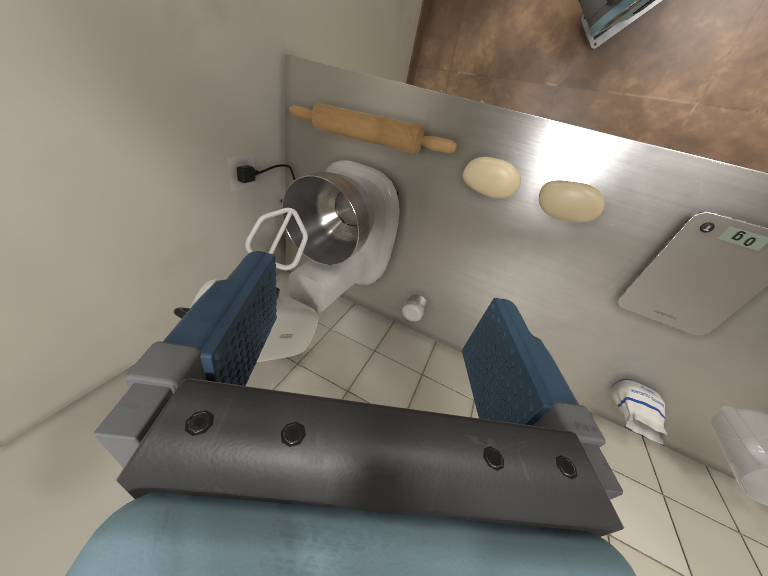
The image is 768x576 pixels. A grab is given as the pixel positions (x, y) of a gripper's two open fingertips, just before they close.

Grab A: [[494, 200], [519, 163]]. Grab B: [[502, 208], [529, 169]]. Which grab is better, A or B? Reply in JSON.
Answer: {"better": "A", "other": "slips"}

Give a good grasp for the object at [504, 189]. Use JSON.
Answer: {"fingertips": [[483, 197], [501, 154]]}

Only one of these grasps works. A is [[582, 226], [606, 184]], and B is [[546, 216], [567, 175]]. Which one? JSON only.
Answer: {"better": "B", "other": "slips"}

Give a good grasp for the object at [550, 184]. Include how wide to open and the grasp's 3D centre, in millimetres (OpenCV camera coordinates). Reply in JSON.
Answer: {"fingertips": [[561, 222], [577, 176]], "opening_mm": 90, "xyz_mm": [372, -176, 564]}

